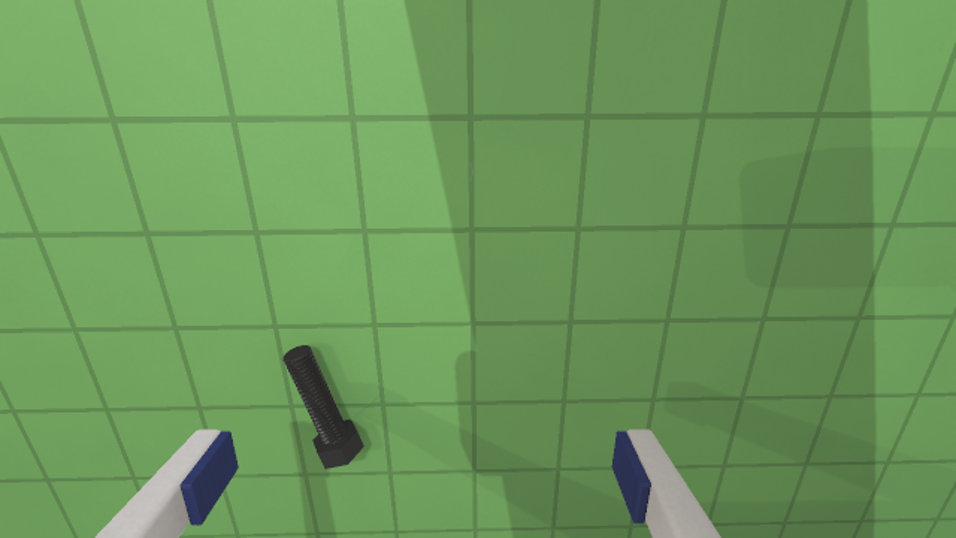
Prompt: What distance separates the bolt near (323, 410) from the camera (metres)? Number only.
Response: 0.130

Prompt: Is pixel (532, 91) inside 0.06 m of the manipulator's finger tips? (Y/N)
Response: N.

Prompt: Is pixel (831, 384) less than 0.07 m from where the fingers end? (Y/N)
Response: N.

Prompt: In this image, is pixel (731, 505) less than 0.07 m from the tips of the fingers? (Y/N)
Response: N.

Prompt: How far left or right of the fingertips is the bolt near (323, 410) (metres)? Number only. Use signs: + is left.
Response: +0.032

